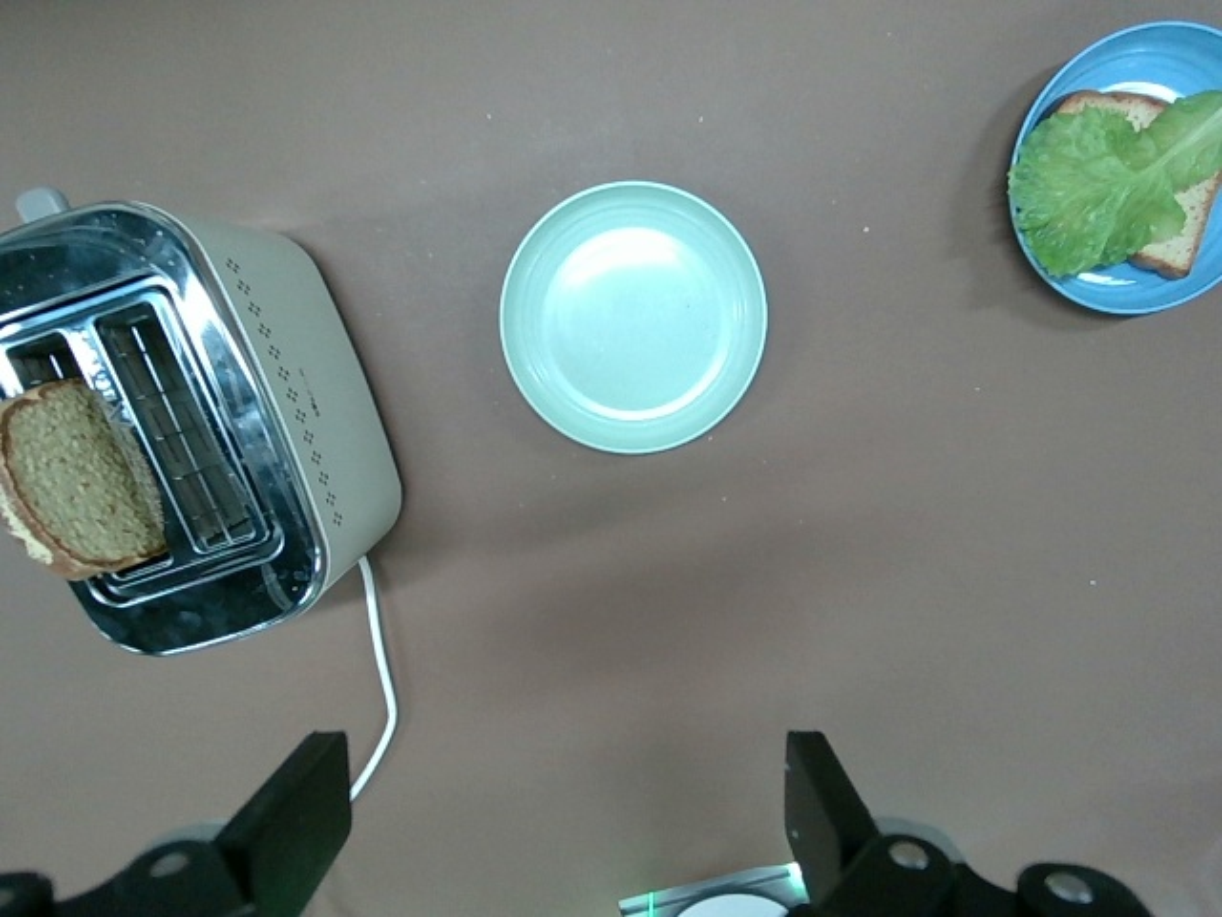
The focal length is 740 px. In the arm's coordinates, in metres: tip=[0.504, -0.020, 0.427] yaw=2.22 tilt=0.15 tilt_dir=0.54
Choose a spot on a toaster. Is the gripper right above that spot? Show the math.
Toaster: pixel (205, 333)
Spot straight below the gripper: (612, 418)
Offset right in the picture ≈ -0.215 m
Offset up in the picture ≈ 0.080 m
Picture right, in the arm's axes = (cos(yaw), sin(yaw)) = (cos(2.22), sin(2.22)) = (-0.605, 0.797)
Picture up, in the arm's axes = (-sin(yaw), cos(yaw)) = (-0.797, -0.605)
Move = offset right · picture right + offset up · picture up = -0.215 · (-0.605, 0.797) + 0.080 · (-0.797, -0.605) = (0.066, -0.220) m
Target = tip + move = (0.504, -0.020) + (0.066, -0.220) = (0.570, -0.240) m
Distance to move = √(0.066² + (-0.220)²) = 0.230 m
Lined up (within 0.02 m)? 0.230 ≥ 0.02, so no
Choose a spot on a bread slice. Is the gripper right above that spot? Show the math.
Bread slice: pixel (79, 488)
Spot straight below the gripper: (612, 418)
Offset right in the picture ≈ -0.285 m
Offset up in the picture ≈ 0.000 m
Picture right, in the arm's axes = (cos(yaw), sin(yaw)) = (cos(2.22), sin(2.22)) = (-0.605, 0.797)
Picture up, in the arm's axes = (-sin(yaw), cos(yaw)) = (-0.797, -0.605)
Move = offset right · picture right + offset up · picture up = -0.285 · (-0.605, 0.797) + 0.000 · (-0.797, -0.605) = (0.172, -0.227) m
Target = tip + move = (0.504, -0.020) + (0.172, -0.227) = (0.676, -0.247) m
Distance to move = √(0.172² + (-0.227)²) = 0.285 m
Lined up (within 0.02 m)? 0.285 ≥ 0.02, so no
